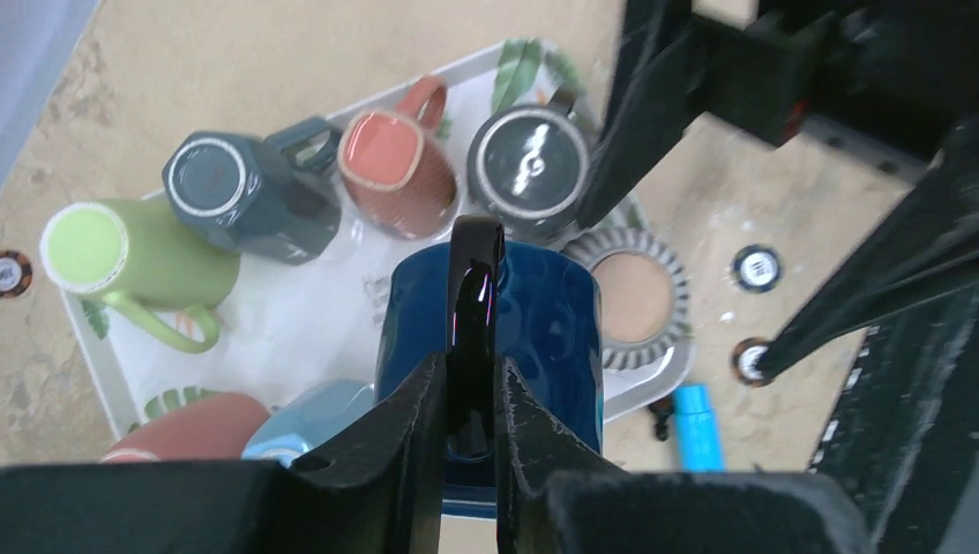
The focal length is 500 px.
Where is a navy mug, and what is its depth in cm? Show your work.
Position in the image: (494, 297)
Endpoints: (489, 217), (489, 517)
Apparent size = 517 − 217 = 300 px
Physical size ≈ 8.4 cm
Distance from the camera = focal length × physical size / apparent size = 500 × 8.4 / 300 = 14.0 cm
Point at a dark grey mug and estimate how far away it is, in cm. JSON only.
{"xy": [249, 187], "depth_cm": 29.2}
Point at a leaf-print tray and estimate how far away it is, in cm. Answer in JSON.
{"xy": [300, 314], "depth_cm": 39.8}
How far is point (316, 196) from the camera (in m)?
0.355
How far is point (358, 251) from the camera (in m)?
0.400
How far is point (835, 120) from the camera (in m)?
0.183
